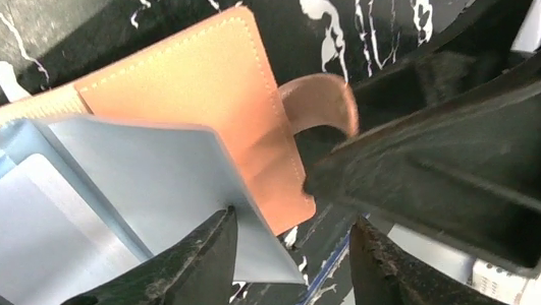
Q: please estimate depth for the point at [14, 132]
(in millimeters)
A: about 136 mm
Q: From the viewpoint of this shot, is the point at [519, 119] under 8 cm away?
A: no
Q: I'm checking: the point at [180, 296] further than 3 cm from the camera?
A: yes
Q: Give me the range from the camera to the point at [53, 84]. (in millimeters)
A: about 145 mm
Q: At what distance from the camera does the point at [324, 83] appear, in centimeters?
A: about 16.0 cm
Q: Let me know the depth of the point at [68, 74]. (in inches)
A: about 5.8 in
